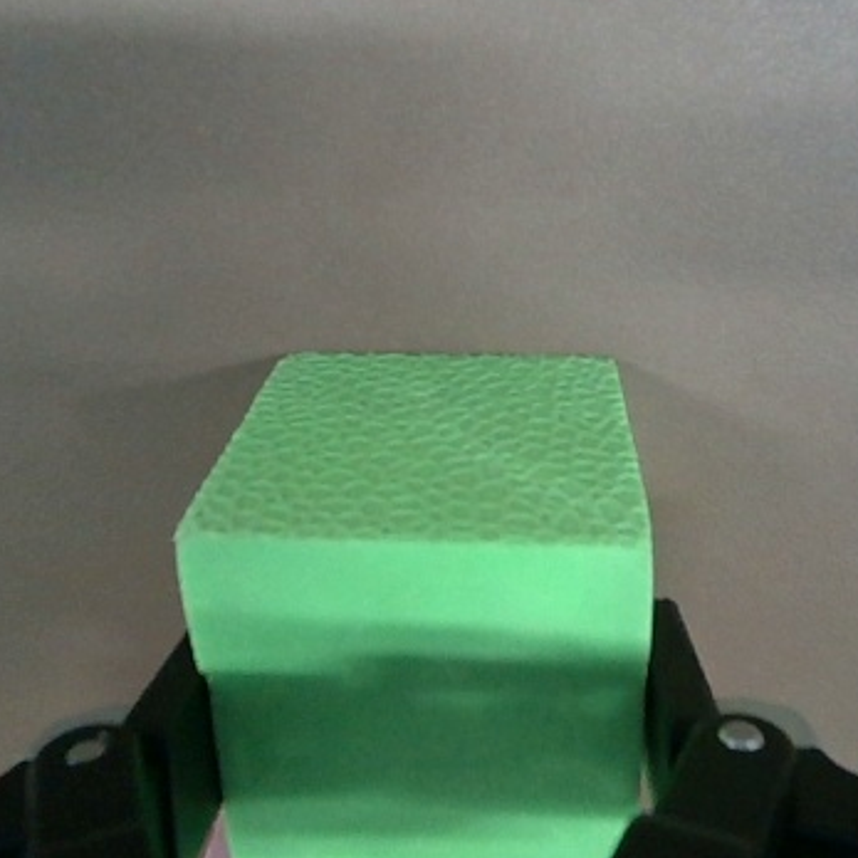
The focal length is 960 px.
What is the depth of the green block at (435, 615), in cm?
12.6
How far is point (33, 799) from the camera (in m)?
0.102
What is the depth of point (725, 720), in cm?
11.7
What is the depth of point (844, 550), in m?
0.185
